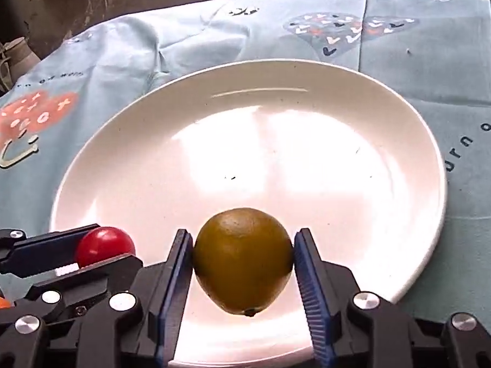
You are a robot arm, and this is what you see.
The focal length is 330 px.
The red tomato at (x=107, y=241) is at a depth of 14.3 cm.
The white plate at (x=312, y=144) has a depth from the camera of 24.0 cm.
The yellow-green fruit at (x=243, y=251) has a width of 3.7 cm.
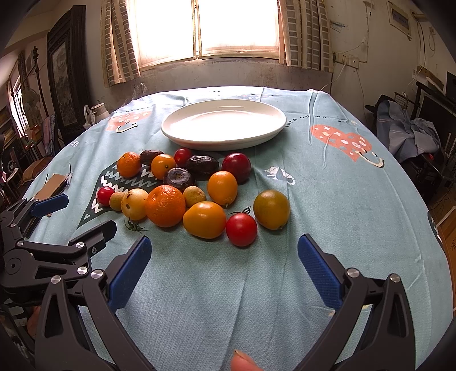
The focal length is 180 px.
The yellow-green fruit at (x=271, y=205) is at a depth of 16.2 cm.
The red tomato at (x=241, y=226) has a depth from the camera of 15.5 cm.
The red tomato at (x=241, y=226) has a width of 2.9 cm.
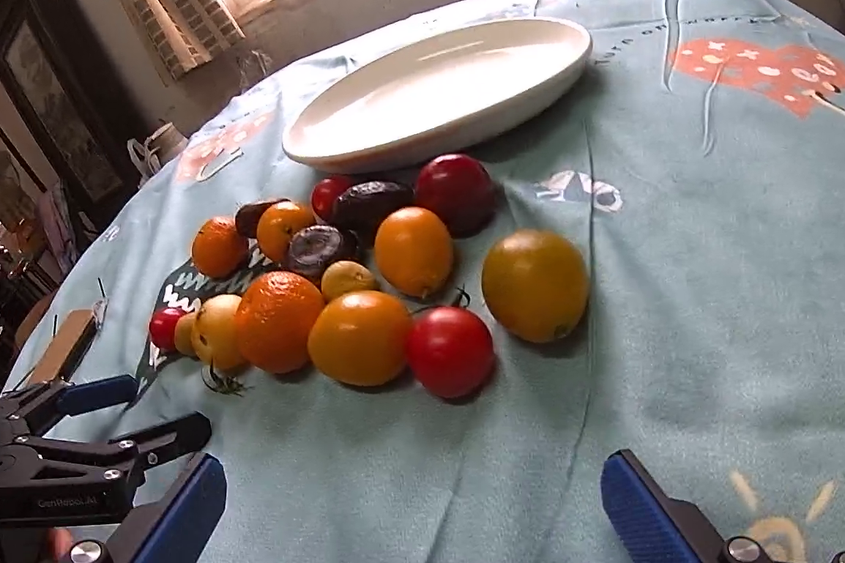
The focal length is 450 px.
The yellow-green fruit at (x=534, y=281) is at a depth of 14.2 cm.
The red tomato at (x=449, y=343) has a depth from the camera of 14.8 cm.
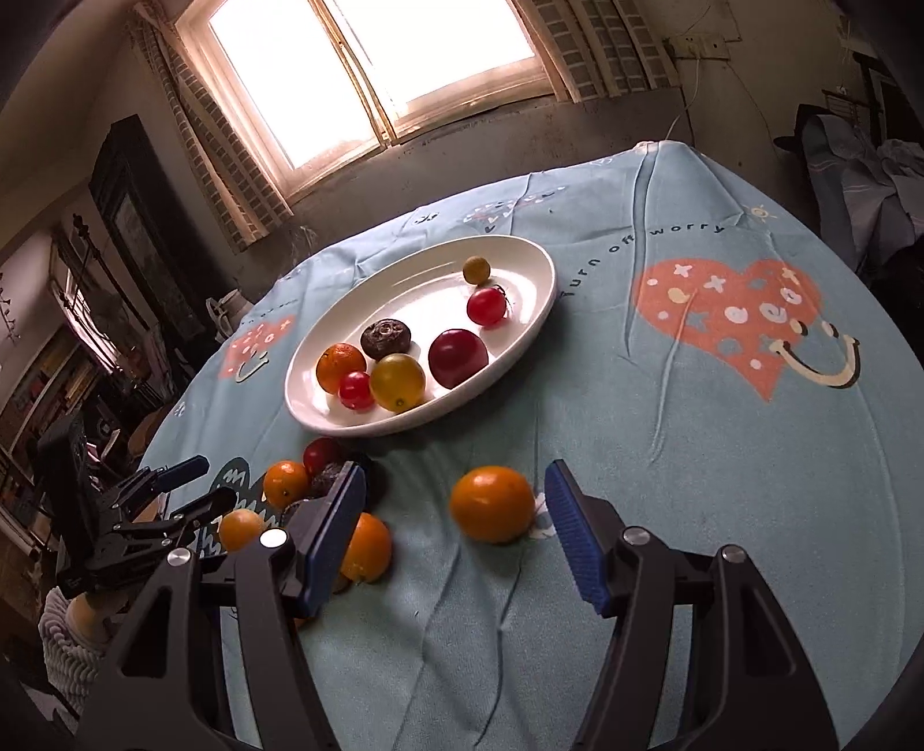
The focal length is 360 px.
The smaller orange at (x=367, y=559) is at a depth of 15.6 cm.
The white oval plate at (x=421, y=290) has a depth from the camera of 36.8 cm.
